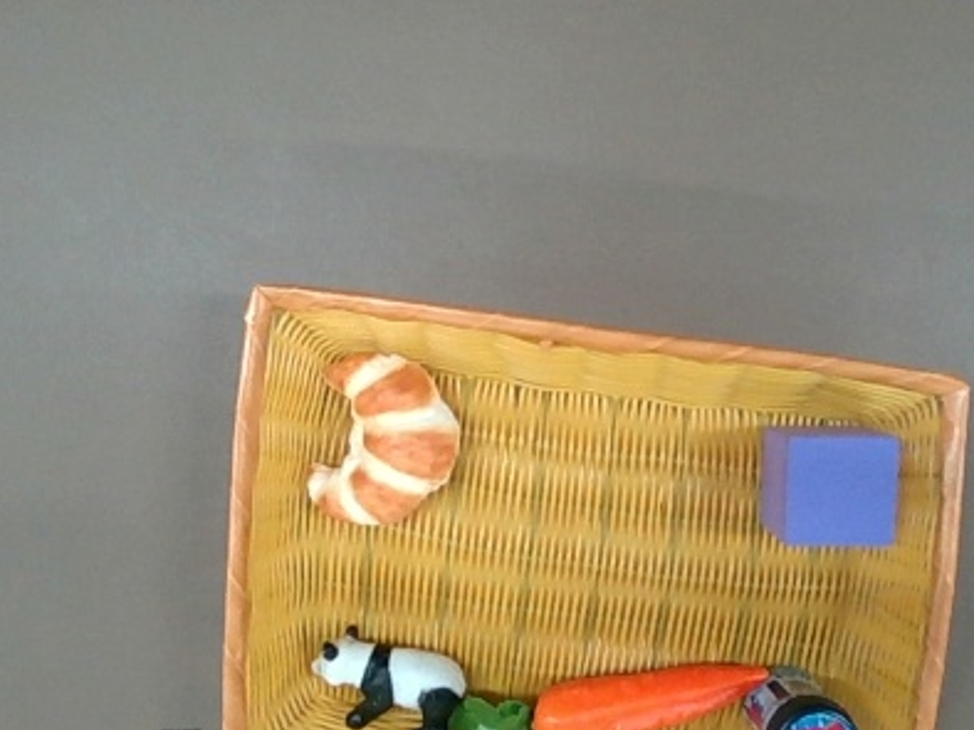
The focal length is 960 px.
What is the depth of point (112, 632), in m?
0.594
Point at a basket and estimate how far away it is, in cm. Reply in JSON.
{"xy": [597, 543], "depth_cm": 58.5}
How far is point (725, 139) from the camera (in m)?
0.571
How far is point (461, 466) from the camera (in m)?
0.579
